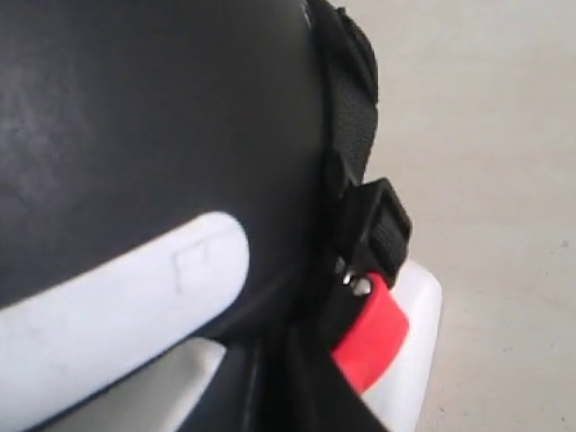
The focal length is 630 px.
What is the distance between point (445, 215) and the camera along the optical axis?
407mm

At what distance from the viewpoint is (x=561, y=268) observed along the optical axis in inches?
14.40

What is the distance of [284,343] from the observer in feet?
0.369

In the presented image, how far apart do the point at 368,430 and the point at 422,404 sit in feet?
1.032

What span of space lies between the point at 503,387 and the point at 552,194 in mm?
116

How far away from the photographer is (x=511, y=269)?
14.89 inches

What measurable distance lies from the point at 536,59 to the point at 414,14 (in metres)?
0.098

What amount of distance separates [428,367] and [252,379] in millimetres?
267

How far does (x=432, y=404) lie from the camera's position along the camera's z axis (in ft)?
1.238

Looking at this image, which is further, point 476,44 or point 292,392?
point 476,44

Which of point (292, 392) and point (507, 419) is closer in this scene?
point (292, 392)

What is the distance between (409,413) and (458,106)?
204 mm

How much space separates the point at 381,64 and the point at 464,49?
0.060 meters

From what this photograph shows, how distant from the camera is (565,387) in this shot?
0.347 m

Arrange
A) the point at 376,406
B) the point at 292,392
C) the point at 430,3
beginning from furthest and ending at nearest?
the point at 430,3 → the point at 376,406 → the point at 292,392

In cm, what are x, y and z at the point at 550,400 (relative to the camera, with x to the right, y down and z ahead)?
(14.1, 9.9, 34.9)

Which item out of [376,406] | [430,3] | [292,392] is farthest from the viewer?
[430,3]

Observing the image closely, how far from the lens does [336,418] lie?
8.7cm

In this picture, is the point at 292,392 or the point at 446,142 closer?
the point at 292,392

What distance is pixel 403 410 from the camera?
1.095ft

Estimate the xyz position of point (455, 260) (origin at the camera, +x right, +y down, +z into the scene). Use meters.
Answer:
(0.103, 0.027, 0.395)

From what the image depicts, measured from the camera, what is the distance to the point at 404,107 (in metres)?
0.445

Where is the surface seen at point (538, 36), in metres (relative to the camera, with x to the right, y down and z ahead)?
(0.161, -0.115, 0.413)
